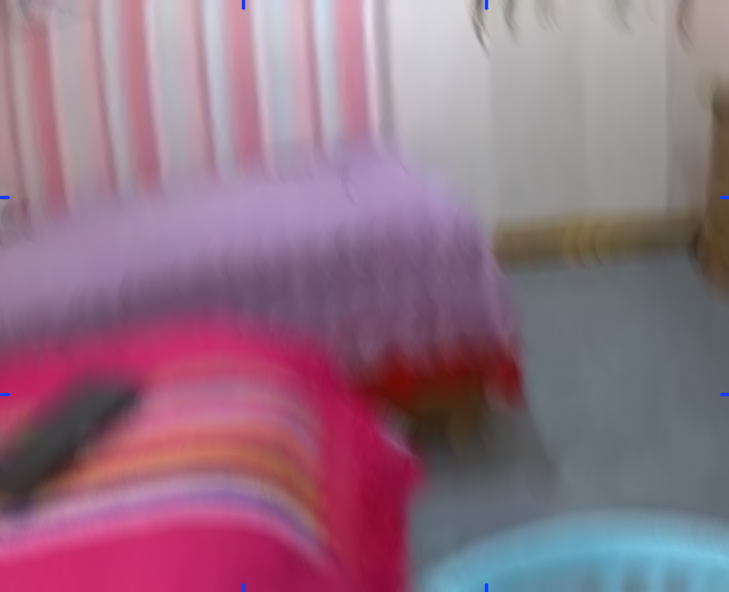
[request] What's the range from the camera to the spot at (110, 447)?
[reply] 0.43 metres
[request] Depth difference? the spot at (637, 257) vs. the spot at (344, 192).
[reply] 0.96 metres
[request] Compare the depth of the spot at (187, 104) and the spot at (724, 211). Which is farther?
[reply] the spot at (187, 104)
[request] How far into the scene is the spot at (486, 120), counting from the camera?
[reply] 2.44 metres
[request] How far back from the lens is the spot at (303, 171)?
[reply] 2.10 metres
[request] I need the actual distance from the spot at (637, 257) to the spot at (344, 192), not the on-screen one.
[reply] 1.52 metres
